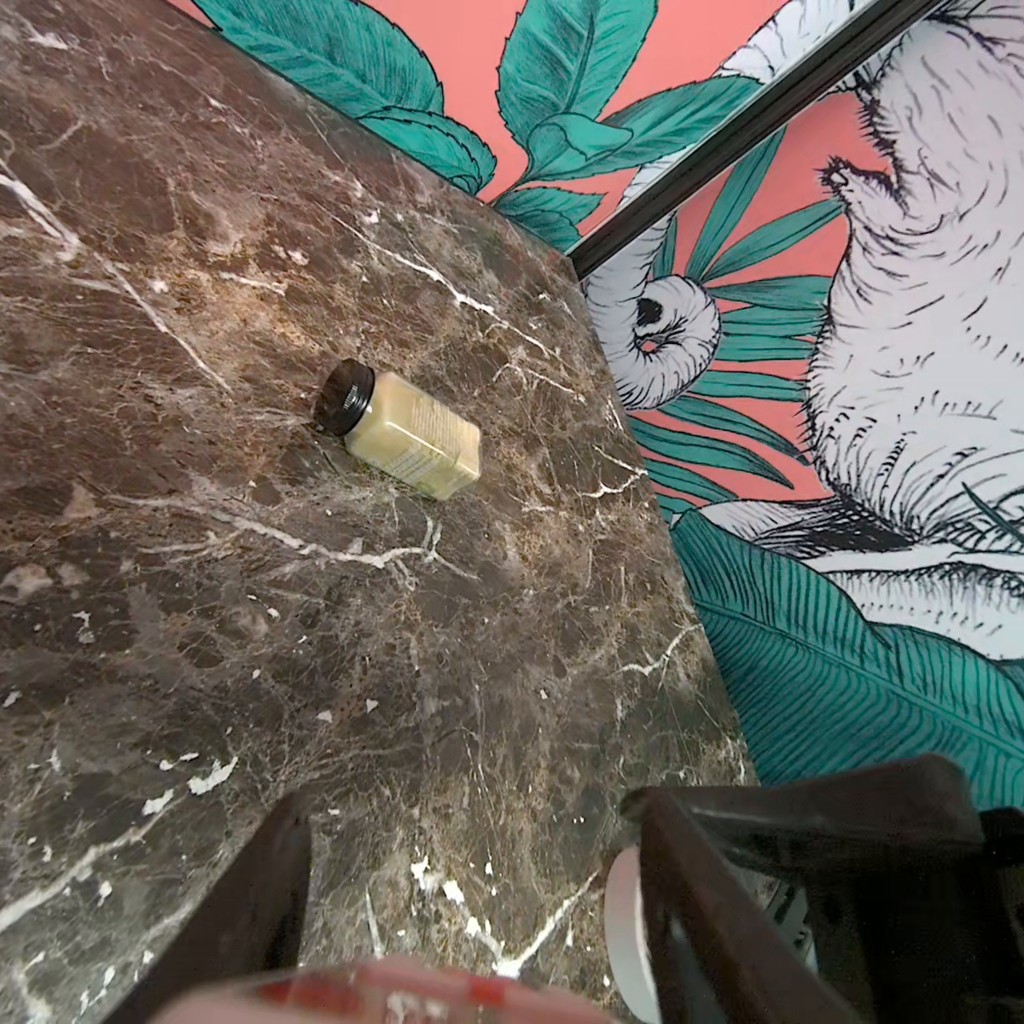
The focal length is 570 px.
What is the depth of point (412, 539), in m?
0.372
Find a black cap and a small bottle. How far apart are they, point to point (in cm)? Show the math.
Black cap: pixel (346, 396), depth ≈ 32.5 cm
Small bottle: pixel (397, 428), depth ≈ 34.0 cm
Offset in the image plane ≈ 3.1 cm
Depth offset = 34.0 - 32.5 = 1.5 cm
Straight-line distance = sqrt(offset in the image plane^2 + depth offset^2) = sqrt(3.1^2 + 1.5^2) = 3.4 cm
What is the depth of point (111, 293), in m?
0.286
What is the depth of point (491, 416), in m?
0.492
